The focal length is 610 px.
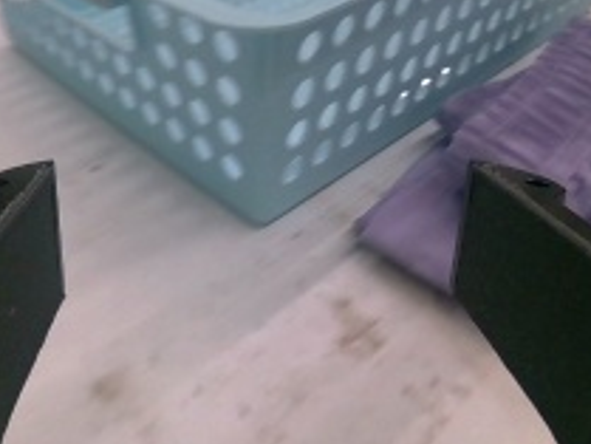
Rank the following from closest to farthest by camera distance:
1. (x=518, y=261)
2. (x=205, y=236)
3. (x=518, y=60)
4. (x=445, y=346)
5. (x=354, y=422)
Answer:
(x=518, y=261) → (x=354, y=422) → (x=445, y=346) → (x=205, y=236) → (x=518, y=60)

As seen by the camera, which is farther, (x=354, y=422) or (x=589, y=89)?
(x=589, y=89)

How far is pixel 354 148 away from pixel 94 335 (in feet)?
0.39

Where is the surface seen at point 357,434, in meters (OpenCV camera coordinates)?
(0.015, 0.055, 0.167)

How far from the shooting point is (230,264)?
207 millimetres

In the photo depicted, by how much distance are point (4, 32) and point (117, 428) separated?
0.829 feet

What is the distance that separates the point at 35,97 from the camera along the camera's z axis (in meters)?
0.27

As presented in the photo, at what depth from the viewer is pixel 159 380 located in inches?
6.74

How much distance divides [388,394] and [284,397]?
2.9cm

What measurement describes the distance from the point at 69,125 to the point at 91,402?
5.44 inches

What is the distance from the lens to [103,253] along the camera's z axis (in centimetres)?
20.4

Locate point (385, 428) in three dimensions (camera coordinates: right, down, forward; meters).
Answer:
(0.023, 0.054, 0.169)

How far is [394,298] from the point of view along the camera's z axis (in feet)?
0.67

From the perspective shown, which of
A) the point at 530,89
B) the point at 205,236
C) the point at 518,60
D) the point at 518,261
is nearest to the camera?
the point at 518,261

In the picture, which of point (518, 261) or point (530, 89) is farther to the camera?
point (530, 89)

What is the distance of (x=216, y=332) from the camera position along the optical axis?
185 millimetres

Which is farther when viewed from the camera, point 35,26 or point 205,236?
point 35,26

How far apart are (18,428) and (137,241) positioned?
0.07 meters

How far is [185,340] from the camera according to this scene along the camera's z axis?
18.2 centimetres

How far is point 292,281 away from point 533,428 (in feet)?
0.26

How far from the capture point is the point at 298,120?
0.20 m

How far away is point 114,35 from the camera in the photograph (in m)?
0.22

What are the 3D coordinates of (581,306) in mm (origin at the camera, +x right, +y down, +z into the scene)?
(35, 11, 84)
